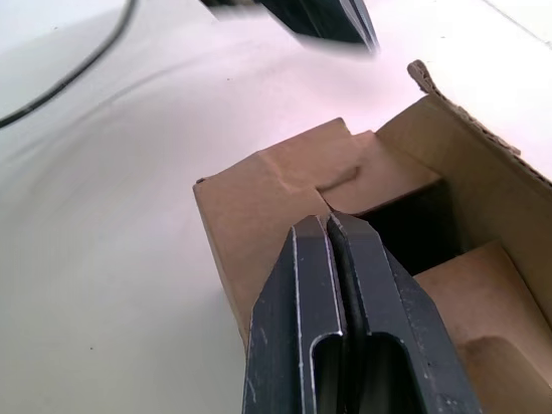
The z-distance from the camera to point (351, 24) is 14.5cm.
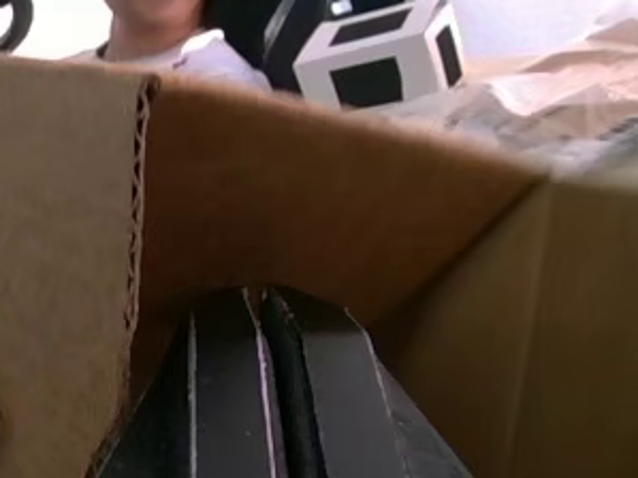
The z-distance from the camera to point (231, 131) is 8.7cm.
